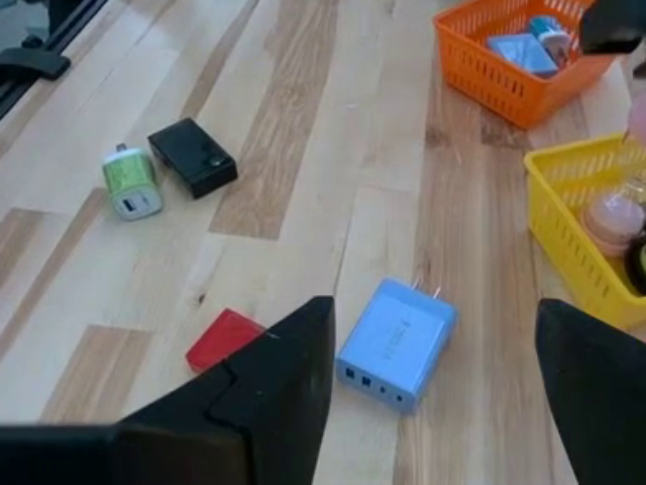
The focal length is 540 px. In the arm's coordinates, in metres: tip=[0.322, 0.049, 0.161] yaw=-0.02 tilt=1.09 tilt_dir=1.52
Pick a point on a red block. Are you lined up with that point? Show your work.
Red block: pixel (233, 330)
Where the gripper would land if lowered vertically: below the picture
Offset right in the picture ≈ -0.083 m
Offset up in the picture ≈ 0.087 m
Picture right, in the arm's axes = (cos(yaw), sin(yaw)) = (cos(-0.02), sin(-0.02)) = (1.000, -0.020)
Picture up, in the arm's axes = (-sin(yaw), cos(yaw)) = (0.020, 1.000)
Move = offset right * picture right + offset up * picture up = -0.083 * (1.000, -0.020) + 0.087 * (0.020, 1.000) = (-0.081, 0.089) m
New position = tip + move = (0.322, 0.049) + (-0.081, 0.089) = (0.241, 0.138) m
Distance to move = sqrt((-0.081)^2 + 0.089^2) = 0.120 m
Lined up (within 0.02 m)? 0.120 >= 0.02, so no
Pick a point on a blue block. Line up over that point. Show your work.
Blue block: pixel (402, 332)
Where the gripper would land if lowered vertically: below the picture
Offset right in the picture ≈ 0.006 m
Offset up in the picture ≈ 0.084 m
Picture right, in the arm's axes = (cos(yaw), sin(yaw)) = (cos(-0.02), sin(-0.02)) = (1.000, -0.020)
Picture up, in the arm's axes = (-sin(yaw), cos(yaw)) = (0.020, 1.000)
Move = offset right * picture right + offset up * picture up = 0.006 * (1.000, -0.020) + 0.084 * (0.020, 1.000) = (0.008, 0.084) m
New position = tip + move = (0.322, 0.049) + (0.008, 0.084) = (0.330, 0.133) m
Distance to move = sqrt(0.008^2 + 0.084^2) = 0.084 m
Lined up already (within 0.02 m)? 0.084 >= 0.02, so no
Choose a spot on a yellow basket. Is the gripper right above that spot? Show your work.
Yellow basket: pixel (577, 169)
Where the gripper would land if lowered vertically: below the picture
Offset right in the picture ≈ 0.118 m
Offset up in the picture ≈ 0.197 m
Picture right, in the arm's axes = (cos(yaw), sin(yaw)) = (cos(-0.02), sin(-0.02)) = (1.000, -0.020)
Picture up, in the arm's axes = (-sin(yaw), cos(yaw)) = (0.020, 1.000)
Move = offset right * picture right + offset up * picture up = 0.118 * (1.000, -0.020) + 0.197 * (0.020, 1.000) = (0.122, 0.195) m
New position = tip + move = (0.322, 0.049) + (0.122, 0.195) = (0.444, 0.244) m
Distance to move = sqrt(0.122^2 + 0.195^2) = 0.230 m
Lined up (within 0.02 m)? 0.230 >= 0.02, so no
